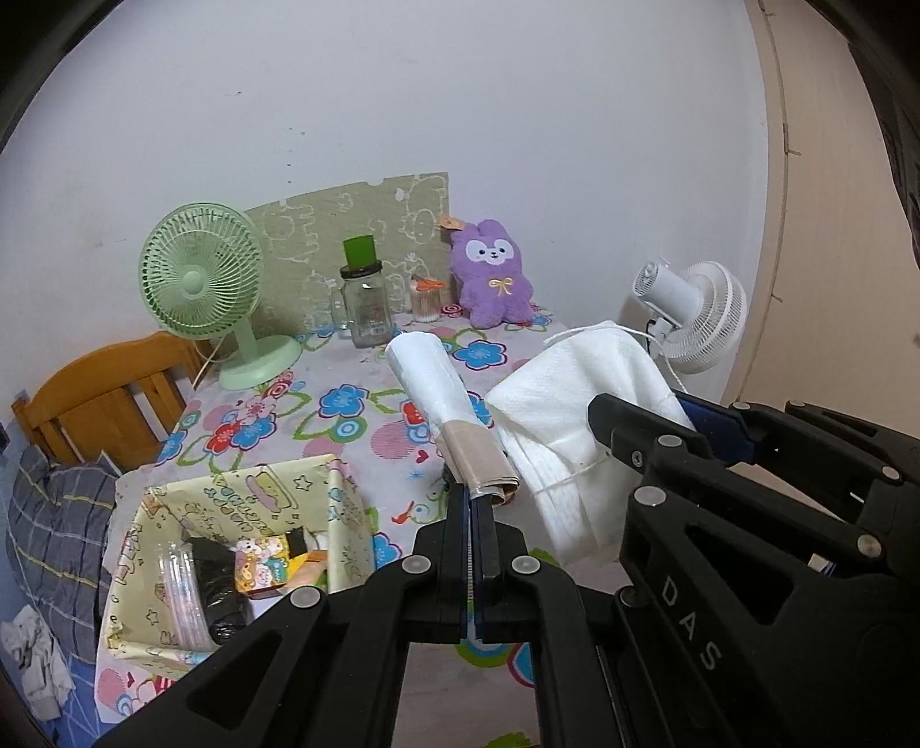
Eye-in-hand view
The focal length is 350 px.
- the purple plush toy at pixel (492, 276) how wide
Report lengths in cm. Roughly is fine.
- around 12 centimetres
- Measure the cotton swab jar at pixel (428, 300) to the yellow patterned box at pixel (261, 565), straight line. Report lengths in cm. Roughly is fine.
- around 53 centimetres
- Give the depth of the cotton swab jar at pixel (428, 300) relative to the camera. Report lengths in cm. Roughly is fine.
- around 64 centimetres
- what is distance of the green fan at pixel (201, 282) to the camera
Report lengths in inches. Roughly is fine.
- around 15 inches
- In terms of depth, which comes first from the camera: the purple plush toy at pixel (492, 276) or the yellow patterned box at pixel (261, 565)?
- the yellow patterned box
